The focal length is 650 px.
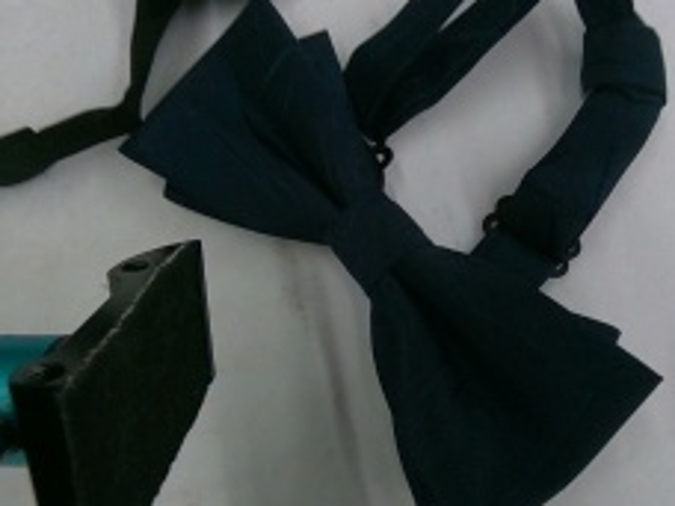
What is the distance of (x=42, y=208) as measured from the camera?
0.15 metres

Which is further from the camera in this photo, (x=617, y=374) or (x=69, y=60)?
(x=69, y=60)

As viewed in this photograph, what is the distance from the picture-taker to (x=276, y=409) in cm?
13.9

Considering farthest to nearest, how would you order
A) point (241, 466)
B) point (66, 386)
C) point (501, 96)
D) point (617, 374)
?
point (501, 96) → point (241, 466) → point (617, 374) → point (66, 386)

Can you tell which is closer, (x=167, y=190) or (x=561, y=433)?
(x=561, y=433)

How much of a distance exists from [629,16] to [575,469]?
0.10 metres

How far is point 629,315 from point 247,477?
93 mm

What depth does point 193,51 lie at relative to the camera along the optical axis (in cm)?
16.6

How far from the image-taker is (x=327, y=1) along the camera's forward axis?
0.17 m

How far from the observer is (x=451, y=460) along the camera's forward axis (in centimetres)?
12.4

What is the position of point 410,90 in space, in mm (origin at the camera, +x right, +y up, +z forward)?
(17, 39, 152)

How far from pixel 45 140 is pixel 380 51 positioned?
0.08 metres

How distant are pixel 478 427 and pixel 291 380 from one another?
0.04 metres

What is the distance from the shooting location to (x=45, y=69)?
0.16 meters

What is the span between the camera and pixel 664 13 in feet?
0.56

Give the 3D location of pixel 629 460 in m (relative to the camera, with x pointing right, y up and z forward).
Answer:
(0.064, -0.045, 0.136)

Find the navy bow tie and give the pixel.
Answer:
(412,282)

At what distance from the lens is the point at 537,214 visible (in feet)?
0.47
